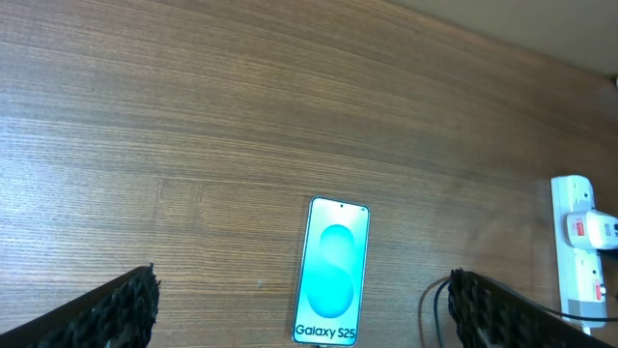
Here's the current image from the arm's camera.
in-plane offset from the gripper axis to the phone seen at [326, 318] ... right: 1.8 cm, then down: 19.6 cm
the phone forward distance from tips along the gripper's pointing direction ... 14.8 cm
